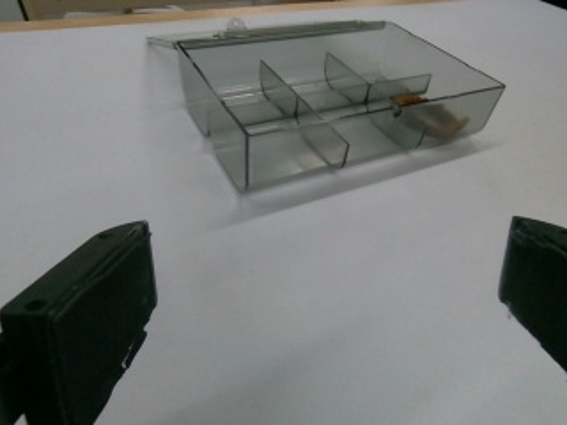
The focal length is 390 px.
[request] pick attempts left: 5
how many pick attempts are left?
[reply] there are 5 pick attempts left.
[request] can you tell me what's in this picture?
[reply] an open, clear plastic box with dividers and a small brownish item inside sits on a white surface, with two dark gripper fingers in the foreground.
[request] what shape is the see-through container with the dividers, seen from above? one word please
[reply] rectangular
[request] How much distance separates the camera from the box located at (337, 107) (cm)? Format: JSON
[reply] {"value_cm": 27.8}
